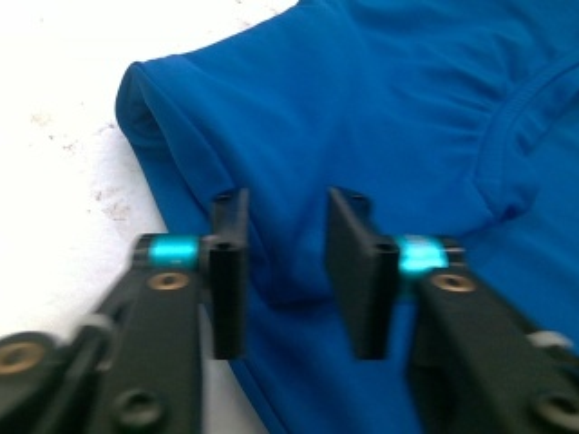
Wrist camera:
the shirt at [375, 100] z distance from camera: 17.4 cm
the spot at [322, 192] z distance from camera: 13.6 cm
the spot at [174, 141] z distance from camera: 11.3 cm
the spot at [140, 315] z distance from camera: 6.1 cm
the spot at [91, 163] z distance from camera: 13.5 cm
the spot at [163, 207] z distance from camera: 12.3 cm
